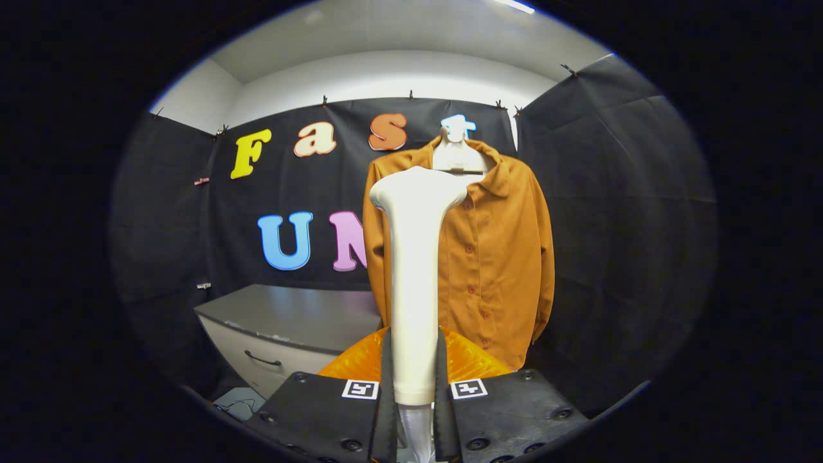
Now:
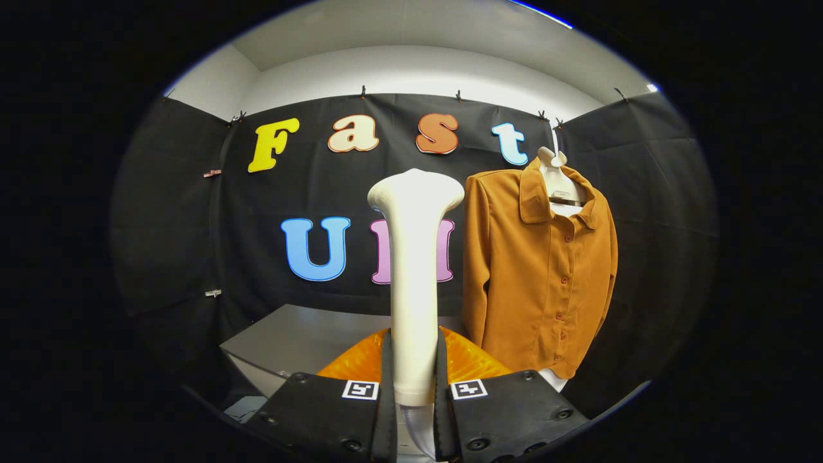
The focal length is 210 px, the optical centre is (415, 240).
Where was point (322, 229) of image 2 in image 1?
[290, 223]
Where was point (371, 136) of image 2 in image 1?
[329, 140]
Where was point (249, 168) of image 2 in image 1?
[232, 175]
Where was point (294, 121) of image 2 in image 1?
[267, 131]
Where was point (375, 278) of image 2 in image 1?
[336, 265]
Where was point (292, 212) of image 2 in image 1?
[266, 210]
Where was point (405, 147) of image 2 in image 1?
[359, 147]
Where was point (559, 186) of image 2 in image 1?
[459, 158]
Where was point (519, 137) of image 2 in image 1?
[472, 128]
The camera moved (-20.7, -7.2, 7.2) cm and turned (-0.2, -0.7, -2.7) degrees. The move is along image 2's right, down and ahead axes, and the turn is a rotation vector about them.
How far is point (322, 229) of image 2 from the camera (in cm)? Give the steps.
In image 1: (290, 223)
Lens distortion: too large to triangulate
Depth by eye: about 86.1 cm
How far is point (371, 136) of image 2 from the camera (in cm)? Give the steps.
In image 1: (329, 140)
Lens distortion: too large to triangulate
Depth by eye: about 85.6 cm
